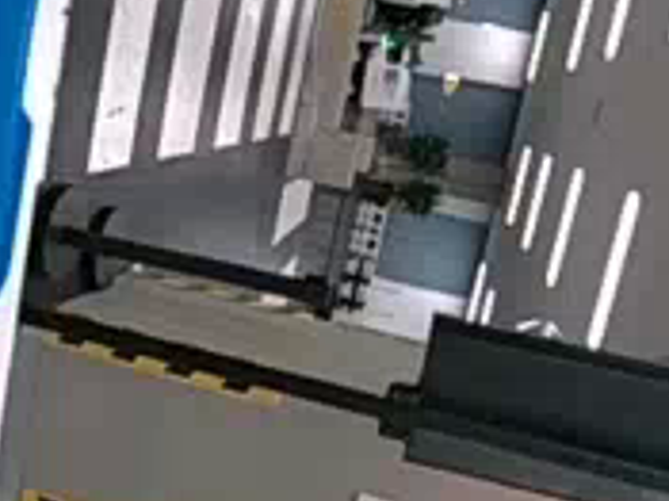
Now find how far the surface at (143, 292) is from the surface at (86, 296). 0.9 feet
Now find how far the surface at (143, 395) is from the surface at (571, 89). 28.2 feet
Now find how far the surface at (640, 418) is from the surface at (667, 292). 12.8 feet
